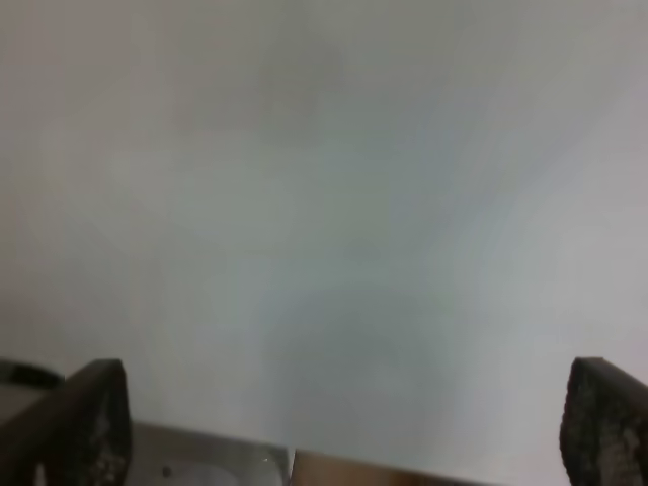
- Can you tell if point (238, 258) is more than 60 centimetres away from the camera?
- no
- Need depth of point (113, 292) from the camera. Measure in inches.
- Around 12.9 inches.
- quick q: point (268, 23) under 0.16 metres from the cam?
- no
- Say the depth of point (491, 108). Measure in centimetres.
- Close to 29.5 centimetres.
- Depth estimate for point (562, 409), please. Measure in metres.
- 0.336 metres, roughly.
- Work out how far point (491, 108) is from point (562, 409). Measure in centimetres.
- That's roughly 16.7 centimetres.
